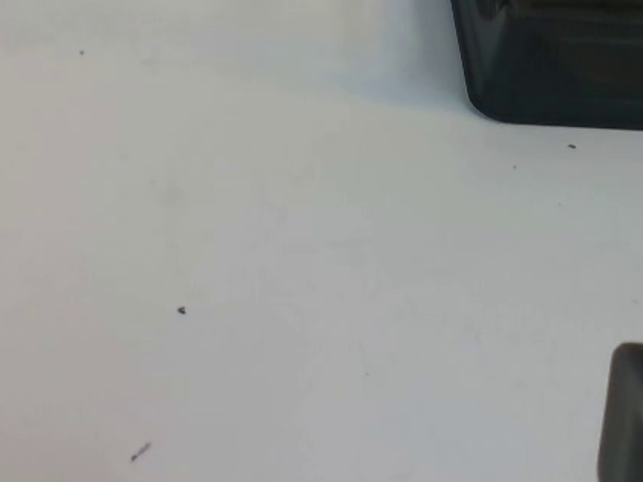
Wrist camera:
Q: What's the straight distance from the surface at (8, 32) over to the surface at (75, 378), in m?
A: 0.20 metres
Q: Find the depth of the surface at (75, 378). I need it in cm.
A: 29 centimetres
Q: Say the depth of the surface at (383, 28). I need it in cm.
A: 43 centimetres
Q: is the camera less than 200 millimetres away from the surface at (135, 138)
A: No
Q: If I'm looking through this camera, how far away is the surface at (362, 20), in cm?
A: 44 centimetres
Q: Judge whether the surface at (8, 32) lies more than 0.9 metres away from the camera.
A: No
